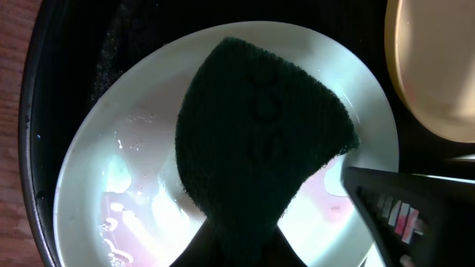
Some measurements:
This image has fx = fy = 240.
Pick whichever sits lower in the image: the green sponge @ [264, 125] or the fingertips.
the fingertips
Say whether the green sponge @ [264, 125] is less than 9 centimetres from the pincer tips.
yes
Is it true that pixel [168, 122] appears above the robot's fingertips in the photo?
yes
